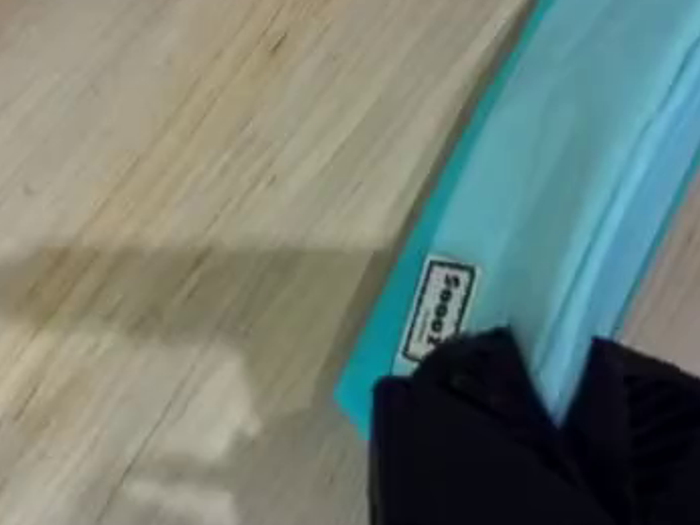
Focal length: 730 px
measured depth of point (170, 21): 266 mm.
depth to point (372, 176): 272 mm.
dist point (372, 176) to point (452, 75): 51 mm.
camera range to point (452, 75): 281 mm.
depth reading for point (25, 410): 244 mm.
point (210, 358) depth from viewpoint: 256 mm.
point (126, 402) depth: 249 mm.
